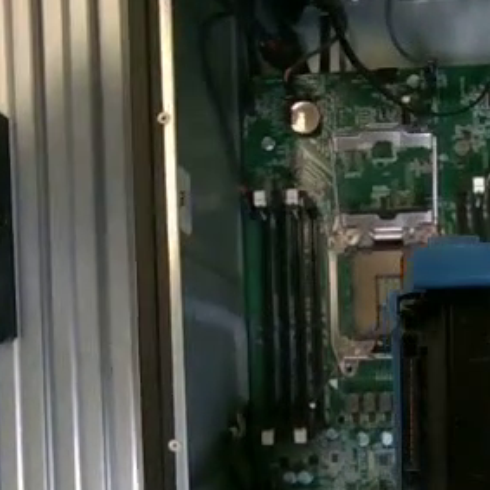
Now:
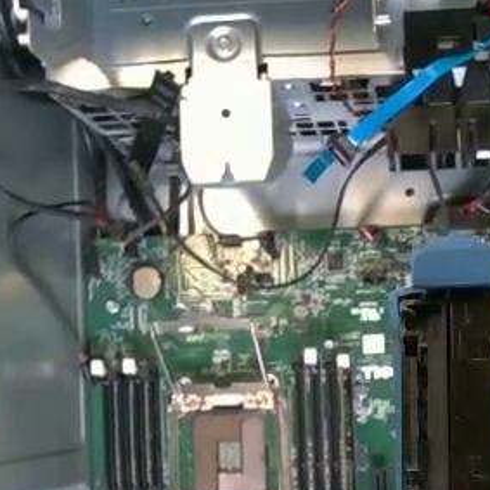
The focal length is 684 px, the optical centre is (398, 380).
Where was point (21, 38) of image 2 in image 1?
out of view
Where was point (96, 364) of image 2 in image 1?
[258, 194]
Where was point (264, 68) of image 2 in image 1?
out of view
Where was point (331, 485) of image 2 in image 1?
out of view
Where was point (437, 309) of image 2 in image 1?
moved
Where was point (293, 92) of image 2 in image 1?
out of view
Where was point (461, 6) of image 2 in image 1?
out of view
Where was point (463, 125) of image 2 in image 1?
out of view
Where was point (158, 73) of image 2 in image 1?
out of view
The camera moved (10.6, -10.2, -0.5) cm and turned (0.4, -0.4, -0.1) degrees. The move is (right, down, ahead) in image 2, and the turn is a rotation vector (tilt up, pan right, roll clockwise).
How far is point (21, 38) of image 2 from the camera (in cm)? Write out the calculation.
Match in image 1: out of view, so can't triangulate
Estimated depth ≈ 30.4 cm
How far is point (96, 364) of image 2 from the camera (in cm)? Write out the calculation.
Match in image 1: (258, 194)
Lens distortion: small
With the camera's turn undone = (258, 194) rotated by (-0.4, 0.4, 0.1) degrees = (264, 199)
Parallax in x = 264 − 96 = 168 px
Pixels from centre = 264 − 398 = -134 px
Depth = (focal length × move right − pixels from centre × move ahead) / parallax = (684 × 10.6 − (-134) × (-0.5)) / 168 = (7250.4 − 67) / 168 = 7183.4 / 168 = 42.8 cm
